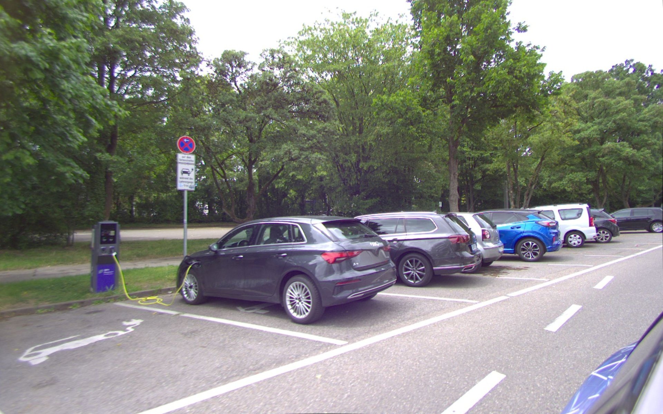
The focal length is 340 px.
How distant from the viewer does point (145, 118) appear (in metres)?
12.7

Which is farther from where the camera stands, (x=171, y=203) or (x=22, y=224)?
(x=171, y=203)

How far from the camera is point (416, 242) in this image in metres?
6.74

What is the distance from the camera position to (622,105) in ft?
79.0

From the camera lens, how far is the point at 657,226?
1911 cm

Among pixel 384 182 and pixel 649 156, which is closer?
pixel 384 182

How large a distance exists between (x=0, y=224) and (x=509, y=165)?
1003 inches

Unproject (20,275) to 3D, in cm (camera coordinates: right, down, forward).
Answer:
(-797, 180, 891)

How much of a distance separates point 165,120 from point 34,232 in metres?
7.12

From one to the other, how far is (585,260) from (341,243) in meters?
8.04

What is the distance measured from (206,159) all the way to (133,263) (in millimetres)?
7131

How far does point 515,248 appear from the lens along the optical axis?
9.91 metres

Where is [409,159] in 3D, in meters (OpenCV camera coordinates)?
(4.97, -2.56, 20.79)

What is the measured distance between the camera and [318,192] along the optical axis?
33.8 m

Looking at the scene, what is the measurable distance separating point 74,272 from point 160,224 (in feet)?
83.1

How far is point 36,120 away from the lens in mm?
8520

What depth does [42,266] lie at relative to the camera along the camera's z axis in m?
10.4

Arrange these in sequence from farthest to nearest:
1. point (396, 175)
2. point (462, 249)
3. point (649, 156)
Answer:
point (649, 156), point (396, 175), point (462, 249)

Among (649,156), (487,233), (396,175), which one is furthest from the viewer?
(649,156)

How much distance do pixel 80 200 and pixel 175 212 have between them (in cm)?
2068

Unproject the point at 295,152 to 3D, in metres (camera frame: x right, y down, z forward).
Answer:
(-1.23, -1.87, 13.25)

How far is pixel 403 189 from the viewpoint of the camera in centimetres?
2218

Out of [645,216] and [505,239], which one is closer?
[505,239]
